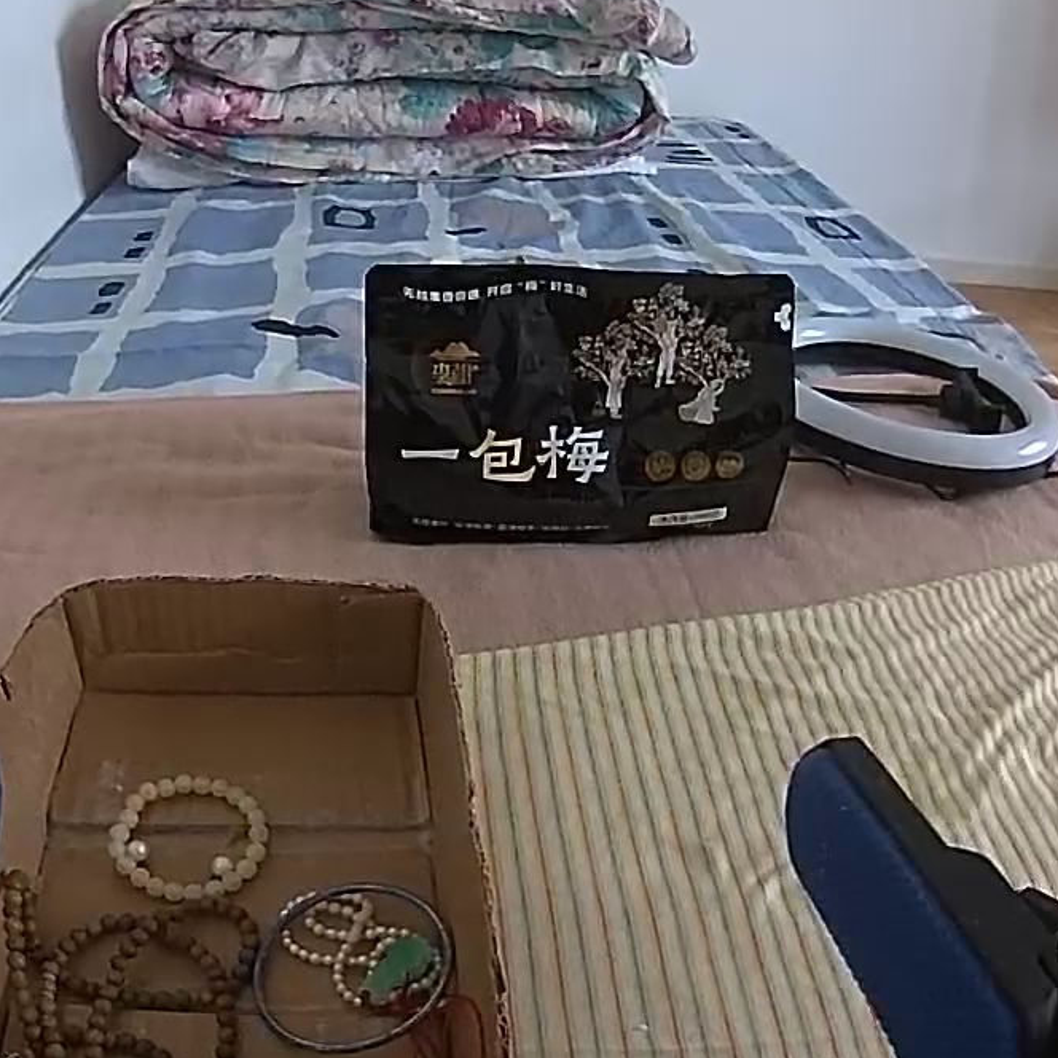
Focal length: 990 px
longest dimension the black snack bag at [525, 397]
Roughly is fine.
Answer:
9 inches
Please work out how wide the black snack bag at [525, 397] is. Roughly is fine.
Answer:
6 inches
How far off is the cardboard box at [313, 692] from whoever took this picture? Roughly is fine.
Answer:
17 inches
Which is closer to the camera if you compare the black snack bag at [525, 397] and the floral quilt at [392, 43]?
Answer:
the black snack bag
